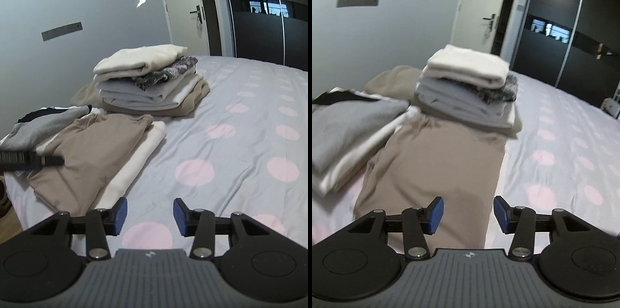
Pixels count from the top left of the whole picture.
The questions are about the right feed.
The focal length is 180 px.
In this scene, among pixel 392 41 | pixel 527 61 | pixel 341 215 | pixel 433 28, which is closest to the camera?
pixel 341 215

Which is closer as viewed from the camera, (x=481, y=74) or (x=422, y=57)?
(x=481, y=74)

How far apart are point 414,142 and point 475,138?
12.6cm

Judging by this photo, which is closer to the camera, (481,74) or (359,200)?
(359,200)

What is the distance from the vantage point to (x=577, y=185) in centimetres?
38.9

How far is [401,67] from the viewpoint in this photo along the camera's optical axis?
605 millimetres

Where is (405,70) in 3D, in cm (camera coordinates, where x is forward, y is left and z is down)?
(59.3, 23.1, -31.6)

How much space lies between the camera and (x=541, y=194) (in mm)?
340

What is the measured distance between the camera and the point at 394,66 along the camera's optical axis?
5.203 ft

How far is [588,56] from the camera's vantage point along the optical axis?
66.62 inches

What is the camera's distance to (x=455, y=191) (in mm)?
249

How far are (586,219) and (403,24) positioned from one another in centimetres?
200.0

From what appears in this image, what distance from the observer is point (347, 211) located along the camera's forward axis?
0.239 meters

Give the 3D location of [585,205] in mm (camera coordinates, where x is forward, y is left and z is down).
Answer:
(339, -282, 120)

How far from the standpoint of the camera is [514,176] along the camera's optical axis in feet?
1.209

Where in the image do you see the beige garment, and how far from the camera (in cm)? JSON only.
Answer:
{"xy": [433, 170], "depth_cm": 27.3}

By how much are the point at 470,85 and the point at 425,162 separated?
0.735 feet

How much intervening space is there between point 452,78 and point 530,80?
1143mm
